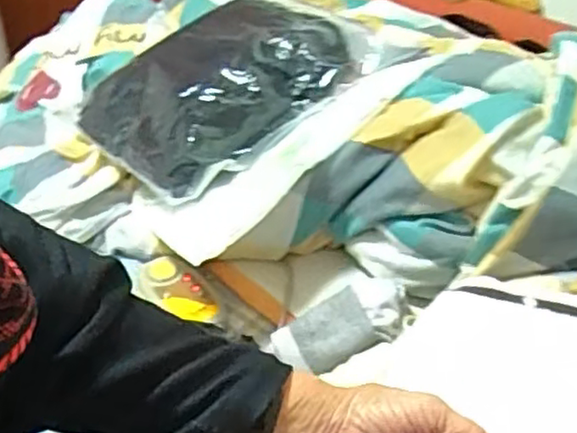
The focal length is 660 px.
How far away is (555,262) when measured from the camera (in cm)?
60.5

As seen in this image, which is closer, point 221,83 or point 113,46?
point 221,83

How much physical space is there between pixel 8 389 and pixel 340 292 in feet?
1.321

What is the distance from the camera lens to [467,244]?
65.6cm

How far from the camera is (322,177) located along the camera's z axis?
714mm

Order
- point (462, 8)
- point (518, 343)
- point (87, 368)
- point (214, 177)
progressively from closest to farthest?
point (87, 368) < point (518, 343) < point (214, 177) < point (462, 8)

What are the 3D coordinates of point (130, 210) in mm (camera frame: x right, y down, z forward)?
(-205, -7, 866)

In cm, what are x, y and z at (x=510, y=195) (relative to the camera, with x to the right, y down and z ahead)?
(20.4, -1.9, 60.4)

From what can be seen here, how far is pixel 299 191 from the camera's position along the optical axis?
716mm

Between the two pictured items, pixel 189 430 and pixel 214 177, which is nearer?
pixel 189 430

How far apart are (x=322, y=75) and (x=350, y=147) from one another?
15.9cm

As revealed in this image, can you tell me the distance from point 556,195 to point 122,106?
1.720 ft

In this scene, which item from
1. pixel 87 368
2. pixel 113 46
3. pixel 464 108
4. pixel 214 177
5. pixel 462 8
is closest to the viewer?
pixel 87 368

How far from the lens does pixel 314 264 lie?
0.805m

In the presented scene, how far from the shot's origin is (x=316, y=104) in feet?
2.708

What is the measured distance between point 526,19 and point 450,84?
0.707m

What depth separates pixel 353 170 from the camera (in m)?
0.701

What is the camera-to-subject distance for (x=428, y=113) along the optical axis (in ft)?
2.296

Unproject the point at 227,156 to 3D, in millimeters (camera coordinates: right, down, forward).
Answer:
(-70, -70, 776)

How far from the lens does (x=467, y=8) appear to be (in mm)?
1350

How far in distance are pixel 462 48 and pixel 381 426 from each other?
0.560m

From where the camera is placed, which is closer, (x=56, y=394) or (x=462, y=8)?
(x=56, y=394)

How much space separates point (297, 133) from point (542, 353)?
385 millimetres
